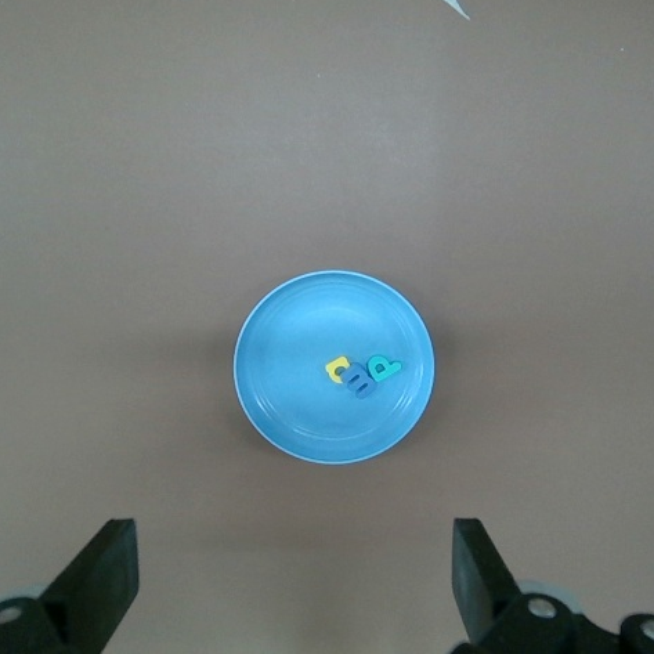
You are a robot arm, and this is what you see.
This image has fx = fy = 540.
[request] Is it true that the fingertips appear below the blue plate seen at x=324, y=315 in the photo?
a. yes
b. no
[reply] a
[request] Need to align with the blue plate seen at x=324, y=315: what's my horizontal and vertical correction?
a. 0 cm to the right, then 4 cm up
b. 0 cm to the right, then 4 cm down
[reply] a
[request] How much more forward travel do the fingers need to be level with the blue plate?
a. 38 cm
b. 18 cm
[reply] a
